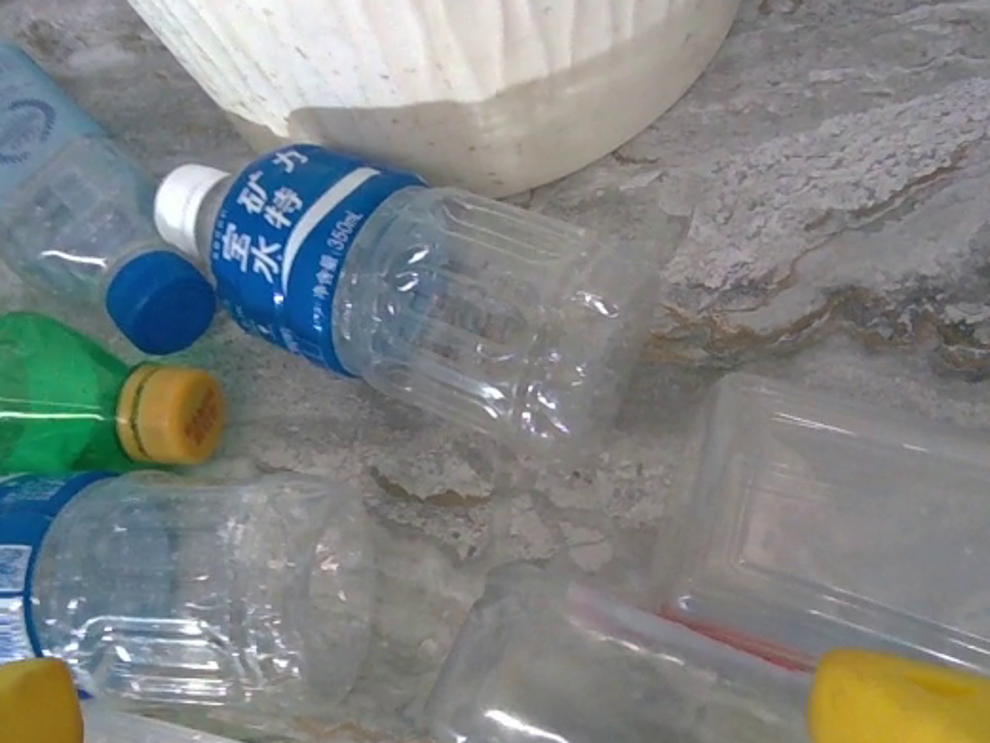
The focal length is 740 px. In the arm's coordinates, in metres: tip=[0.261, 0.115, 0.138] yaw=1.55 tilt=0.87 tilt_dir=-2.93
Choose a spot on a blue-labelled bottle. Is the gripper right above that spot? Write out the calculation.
Blue-labelled bottle: pixel (37, 171)
Where the gripper would land: (534, 703)
Error right in the image ≈ -0.153 m
Error up in the image ≈ 0.168 m
Image right, in the arm's axes = (cos(yaw), sin(yaw)) = (cos(1.55), sin(1.55)) = (0.021, 1.000)
Image up, in the arm's axes = (-sin(yaw), cos(yaw)) = (-1.000, 0.021)
Move = error right * image right + error up * image up = -0.153 * (0.021, 1.000) + 0.168 * (-1.000, 0.021) = (-0.171, -0.149) m
New position = tip + move = (0.261, 0.115) + (-0.171, -0.149) = (0.090, -0.034) m
Distance to move = sqrt((-0.171)^2 + (-0.149)^2) = 0.227 m
Lined up (within 0.02 m)? 0.227 >= 0.02, so no
